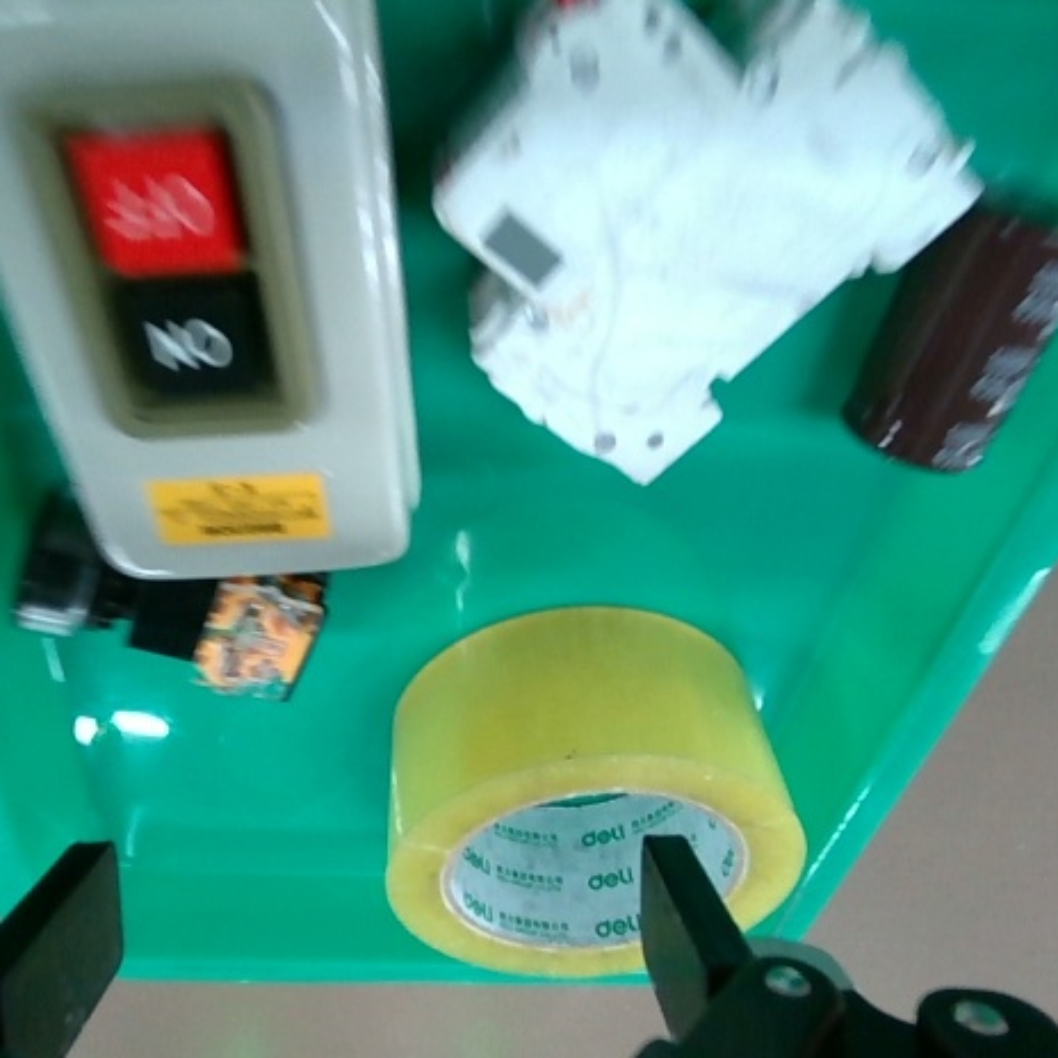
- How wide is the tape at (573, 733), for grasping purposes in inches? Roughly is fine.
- 4 in
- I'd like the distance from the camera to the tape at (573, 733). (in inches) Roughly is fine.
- Its depth is about 8 in.
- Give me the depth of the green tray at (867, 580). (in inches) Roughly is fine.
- Roughly 9 in.
